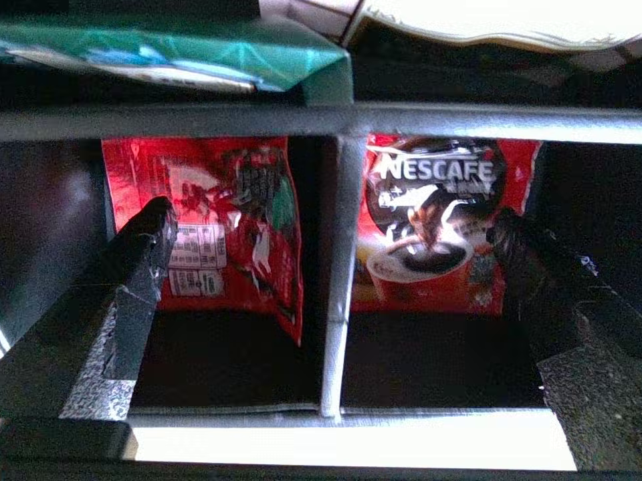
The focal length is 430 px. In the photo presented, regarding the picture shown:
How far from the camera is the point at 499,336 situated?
15.2 centimetres

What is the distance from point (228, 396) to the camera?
4.74 inches

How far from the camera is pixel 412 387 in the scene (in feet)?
0.424

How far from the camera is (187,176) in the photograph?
13.7 centimetres

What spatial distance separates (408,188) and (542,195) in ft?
0.168

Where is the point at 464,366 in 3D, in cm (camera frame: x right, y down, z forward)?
(4.5, 4.0, 13.8)

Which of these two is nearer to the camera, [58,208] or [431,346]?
[58,208]

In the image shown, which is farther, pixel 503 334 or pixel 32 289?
pixel 503 334

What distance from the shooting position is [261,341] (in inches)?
5.52

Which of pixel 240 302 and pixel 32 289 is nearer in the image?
pixel 32 289

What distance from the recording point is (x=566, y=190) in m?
0.147

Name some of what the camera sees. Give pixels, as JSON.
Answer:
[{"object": "teal packet", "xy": [166, 47]}]

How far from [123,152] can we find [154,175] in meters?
0.012

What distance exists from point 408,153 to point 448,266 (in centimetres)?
4.5

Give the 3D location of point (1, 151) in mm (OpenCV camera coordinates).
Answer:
(-72, -20, 92)

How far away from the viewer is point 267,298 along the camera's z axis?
0.150 meters

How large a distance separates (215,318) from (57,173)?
0.069 meters

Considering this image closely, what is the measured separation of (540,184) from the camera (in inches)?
6.07
